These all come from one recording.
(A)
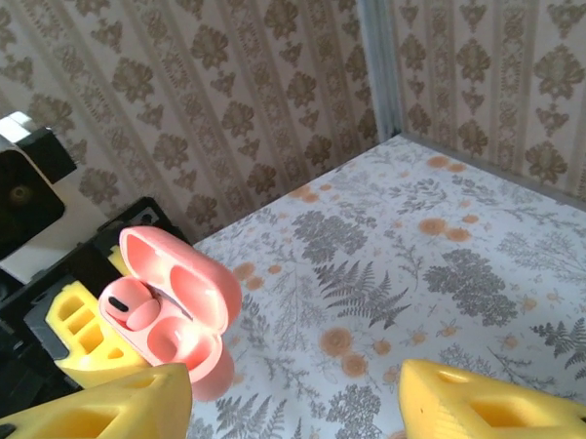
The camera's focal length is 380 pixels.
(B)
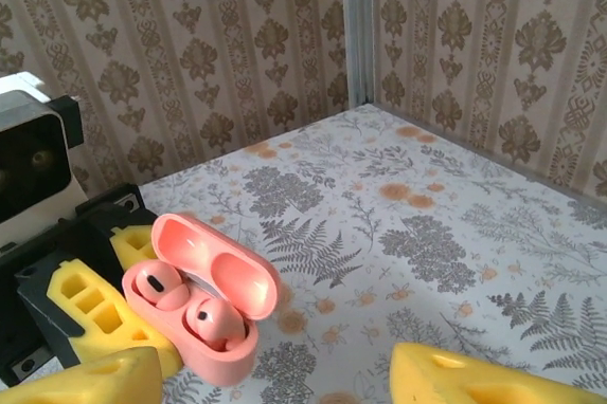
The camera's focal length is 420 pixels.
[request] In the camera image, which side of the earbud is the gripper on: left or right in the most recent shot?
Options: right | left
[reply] right
